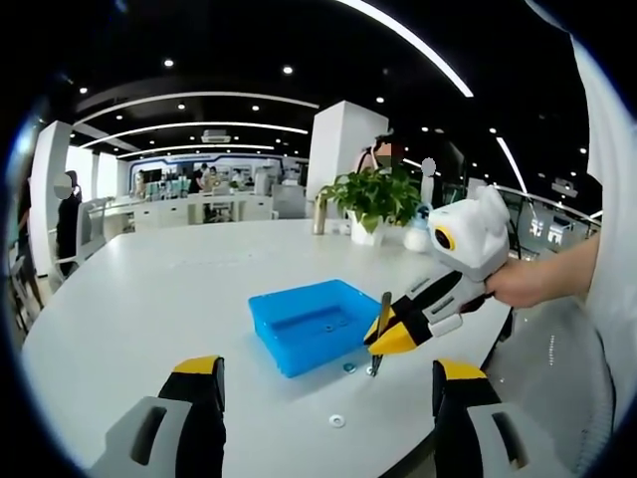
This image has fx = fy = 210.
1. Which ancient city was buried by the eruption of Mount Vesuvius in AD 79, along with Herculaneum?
Pompeii
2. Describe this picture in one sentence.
A hand holds a white and black gripper with yellow tips that grips a dark, thin tool beside a blue tray on a white table in a large office-like room.
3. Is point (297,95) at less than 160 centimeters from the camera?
No.
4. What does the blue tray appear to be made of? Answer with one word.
Plastic
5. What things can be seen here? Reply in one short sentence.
There is a blue tray, a hand-held gripper, a thin dark tool, small ring-shaped parts, a potted plant and a white table.
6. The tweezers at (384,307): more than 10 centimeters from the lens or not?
Yes.
